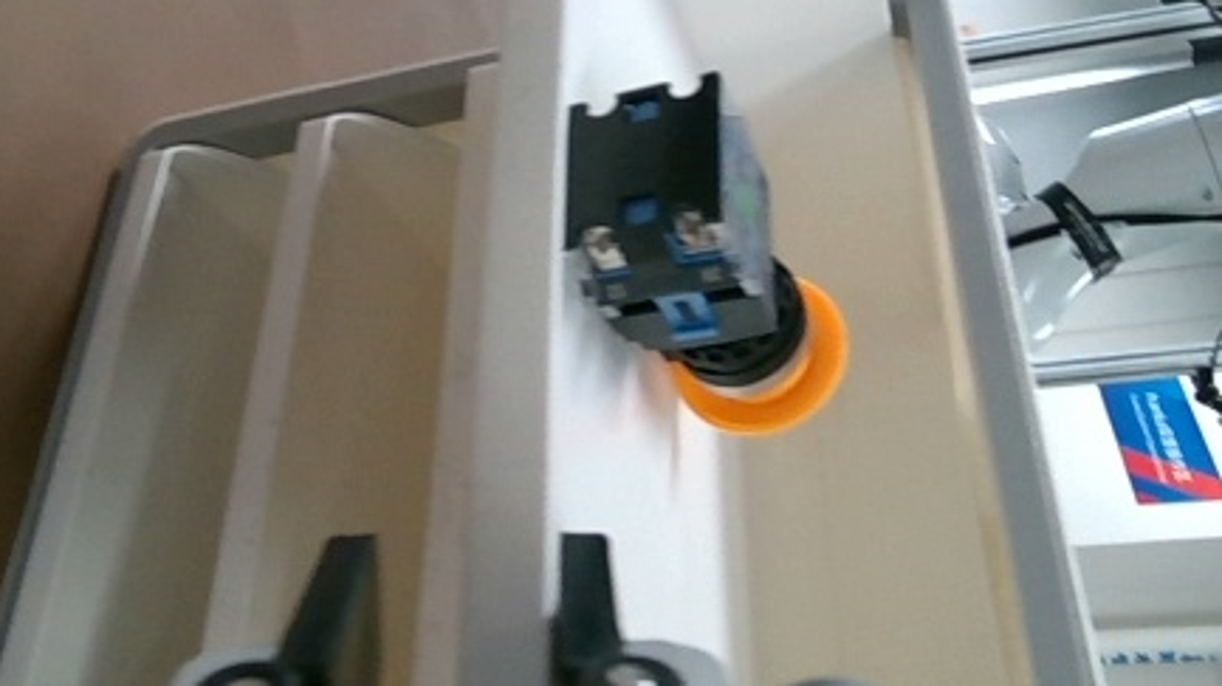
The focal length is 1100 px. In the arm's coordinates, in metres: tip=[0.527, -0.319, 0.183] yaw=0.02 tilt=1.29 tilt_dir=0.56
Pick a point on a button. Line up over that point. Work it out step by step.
Button: at (709, 300)
Spot straight below the gripper: left of the image
Offset right in the image: about 0.036 m
Offset up in the image: about 0.053 m
Image right, in the arm's axes = (cos(yaw), sin(yaw)) = (cos(0.02), sin(0.02)) = (1.000, 0.020)
Image up, in the arm's axes = (-sin(yaw), cos(yaw)) = (-0.020, 1.000)
Move = offset right * image right + offset up * image up = 0.036 * (1.000, 0.020) + 0.053 * (-0.020, 1.000) = (0.035, 0.054) m
New position = tip + move = (0.527, -0.319) + (0.035, 0.054) = (0.562, -0.265) m
Length of the move = sqrt(0.035^2 + 0.054^2) = 0.064 m
Lined up before moving (within 0.02 m)? 0.064 >= 0.02, so no
